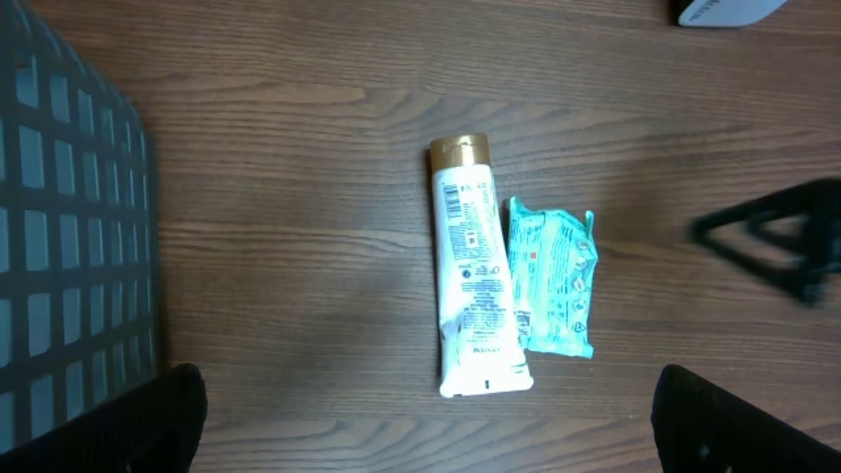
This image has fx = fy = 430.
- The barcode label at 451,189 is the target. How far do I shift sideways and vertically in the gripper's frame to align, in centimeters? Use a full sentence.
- In the gripper frame, pointing the fingers straight at the barcode label at 451,189 calls for a shift of 2.3 cm to the right and 4.0 cm down.
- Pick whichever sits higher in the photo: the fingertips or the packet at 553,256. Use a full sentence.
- The packet at 553,256 is higher in the photo.
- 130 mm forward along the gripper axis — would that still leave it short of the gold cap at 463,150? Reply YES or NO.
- YES
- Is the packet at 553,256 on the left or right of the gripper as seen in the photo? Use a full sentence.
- For alignment with the packet at 553,256, the direction of travel is right.
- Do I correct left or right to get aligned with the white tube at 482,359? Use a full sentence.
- Measured against the claw, the white tube at 482,359 lies right.
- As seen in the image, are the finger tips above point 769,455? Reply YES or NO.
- YES.
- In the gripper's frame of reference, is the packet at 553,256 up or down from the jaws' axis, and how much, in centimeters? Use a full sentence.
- In the gripper's own frame, the vertical correction needed to align with the packet at 553,256 is 9.9 cm down.
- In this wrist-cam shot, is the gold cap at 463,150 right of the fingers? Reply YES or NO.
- YES
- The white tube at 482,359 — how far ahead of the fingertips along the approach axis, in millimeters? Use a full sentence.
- Along where the gripper points, the separation between its tips and the white tube at 482,359 is 192 mm.
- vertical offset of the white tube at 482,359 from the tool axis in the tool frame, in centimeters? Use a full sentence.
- For the arm to point straight at the white tube at 482,359, its up/down shift in the gripper's frame is 16.4 cm down.
